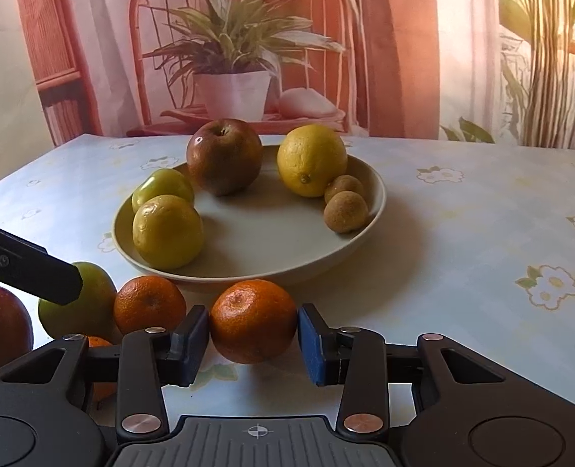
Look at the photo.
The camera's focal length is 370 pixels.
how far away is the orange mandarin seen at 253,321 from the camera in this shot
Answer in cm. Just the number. 13.5
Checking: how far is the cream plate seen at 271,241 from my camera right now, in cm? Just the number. 25.4
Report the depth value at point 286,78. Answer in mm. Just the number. 534
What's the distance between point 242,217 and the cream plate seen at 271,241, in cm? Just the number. 4.0
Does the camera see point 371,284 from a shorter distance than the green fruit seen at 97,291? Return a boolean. false
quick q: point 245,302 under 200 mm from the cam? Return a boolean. true
